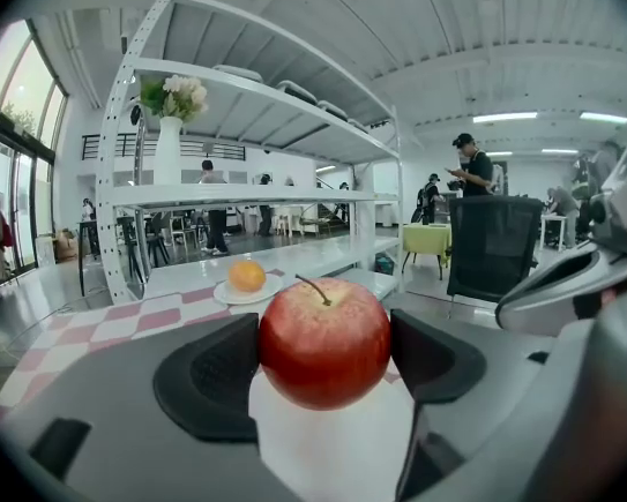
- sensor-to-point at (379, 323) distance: 81 mm.
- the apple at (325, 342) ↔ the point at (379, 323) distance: 29 mm.
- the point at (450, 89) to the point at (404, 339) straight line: 3756 mm.
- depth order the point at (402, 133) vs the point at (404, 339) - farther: The point at (402, 133).
